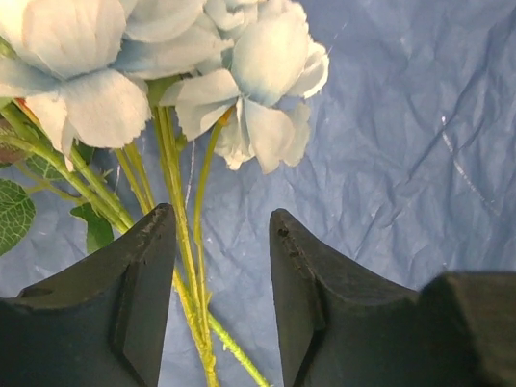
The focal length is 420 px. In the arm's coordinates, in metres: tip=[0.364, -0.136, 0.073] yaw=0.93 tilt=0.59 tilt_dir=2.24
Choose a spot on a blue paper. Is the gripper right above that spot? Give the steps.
Blue paper: pixel (463, 172)
Where the gripper would land: (204, 174)
Offset right in the picture ~ 0.140 m
Offset up in the picture ~ -0.007 m
Picture right, in the arm's axes = (cos(yaw), sin(yaw)) = (cos(0.93), sin(0.93)) = (0.598, 0.802)
Picture up, in the arm's axes = (-sin(yaw), cos(yaw)) = (-0.802, 0.598)
Move = offset right * picture right + offset up * picture up = 0.140 * (0.598, 0.802) + (-0.007) * (-0.802, 0.598) = (0.089, 0.108) m
Goal = tip + move = (0.364, -0.136) + (0.089, 0.108) = (0.453, -0.028) m
Length of the move = sqrt(0.089**2 + 0.108**2) = 0.140 m
Lined up (within 0.02 m)? 0.140 >= 0.02, so no
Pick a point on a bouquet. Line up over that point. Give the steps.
Bouquet: pixel (52, 38)
Where the gripper would land: (204, 174)
Offset right in the picture ~ -0.045 m
Offset up in the picture ~ 0.062 m
Picture right, in the arm's axes = (cos(yaw), sin(yaw)) = (cos(0.93), sin(0.93)) = (0.598, 0.802)
Picture up, in the arm's axes = (-sin(yaw), cos(yaw)) = (-0.802, 0.598)
Move = offset right * picture right + offset up * picture up = -0.045 * (0.598, 0.802) + 0.062 * (-0.802, 0.598) = (-0.077, 0.001) m
Goal = tip + move = (0.364, -0.136) + (-0.077, 0.001) = (0.287, -0.135) m
Length of the move = sqrt((-0.077)**2 + 0.001**2) = 0.077 m
Lined up before the move (within 0.02 m)? 0.077 >= 0.02, so no
